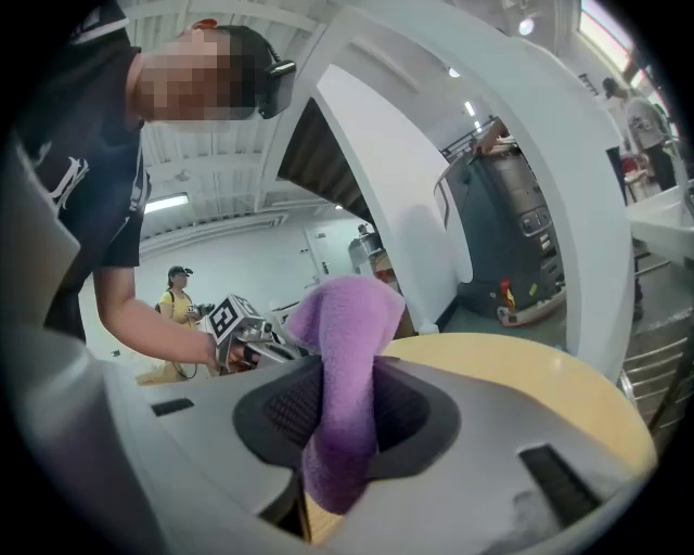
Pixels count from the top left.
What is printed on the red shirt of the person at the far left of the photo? The shirt is black, with a white design
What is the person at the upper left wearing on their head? A dark cap
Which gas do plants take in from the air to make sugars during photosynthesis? Carbon dioxide
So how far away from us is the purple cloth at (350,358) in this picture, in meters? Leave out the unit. 0.09
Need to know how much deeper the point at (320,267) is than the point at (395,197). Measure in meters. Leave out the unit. 2.83
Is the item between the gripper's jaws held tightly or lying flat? Held tightly, pinched in the middle
